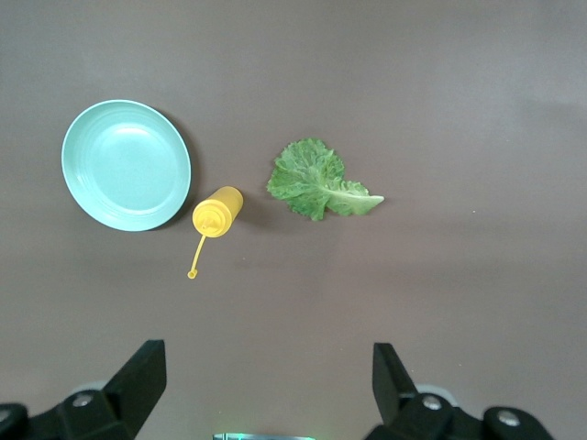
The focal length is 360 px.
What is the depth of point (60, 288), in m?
0.614
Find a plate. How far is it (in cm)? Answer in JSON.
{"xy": [125, 158], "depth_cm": 55.3}
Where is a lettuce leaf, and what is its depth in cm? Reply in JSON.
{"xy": [308, 173], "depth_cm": 54.1}
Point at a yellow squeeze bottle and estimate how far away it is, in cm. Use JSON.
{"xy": [215, 214], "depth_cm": 42.2}
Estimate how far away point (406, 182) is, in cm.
55.9
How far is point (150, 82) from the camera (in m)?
0.531
